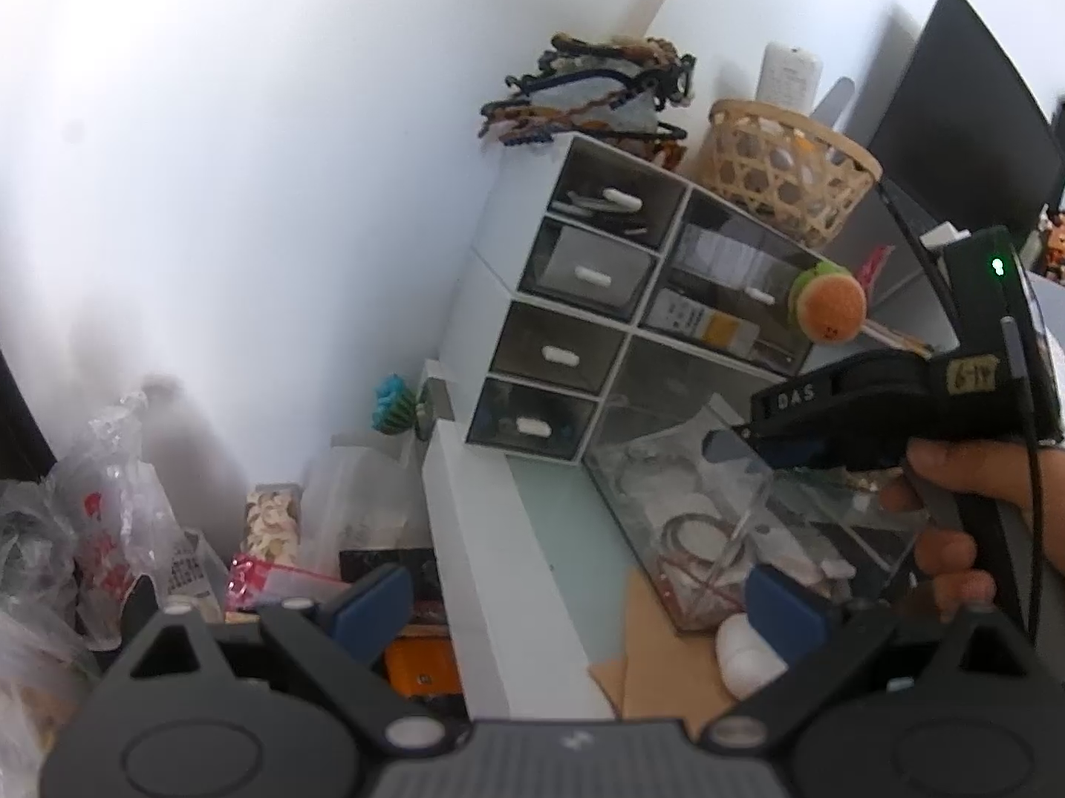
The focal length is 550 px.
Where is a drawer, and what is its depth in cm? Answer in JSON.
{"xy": [546, 347], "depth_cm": 30.0}
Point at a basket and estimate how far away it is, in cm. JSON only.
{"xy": [773, 162], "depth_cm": 27.3}
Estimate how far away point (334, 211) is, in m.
0.35
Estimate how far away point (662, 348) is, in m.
0.33
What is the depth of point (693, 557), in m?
0.24
